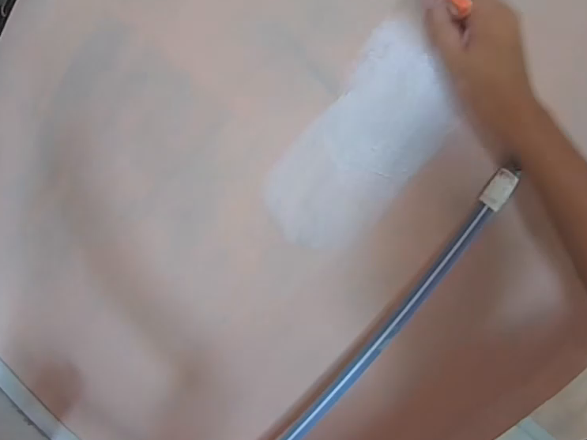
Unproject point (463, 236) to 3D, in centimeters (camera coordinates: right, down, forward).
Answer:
(18.1, 1.8, 49.7)

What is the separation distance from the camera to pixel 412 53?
48.7 cm

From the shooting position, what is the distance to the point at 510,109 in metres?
0.358

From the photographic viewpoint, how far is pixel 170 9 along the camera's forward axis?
1.772 feet

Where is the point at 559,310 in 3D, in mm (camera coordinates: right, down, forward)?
(309, 104, 499)

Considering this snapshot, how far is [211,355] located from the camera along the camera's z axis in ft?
2.196

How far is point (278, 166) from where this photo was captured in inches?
22.44

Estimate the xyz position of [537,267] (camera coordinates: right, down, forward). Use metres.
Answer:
(0.269, 0.052, 0.488)

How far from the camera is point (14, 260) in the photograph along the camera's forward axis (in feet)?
2.426

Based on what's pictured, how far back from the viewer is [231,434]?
69.5cm

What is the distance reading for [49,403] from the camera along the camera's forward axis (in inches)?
31.88

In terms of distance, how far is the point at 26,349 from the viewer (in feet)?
2.581
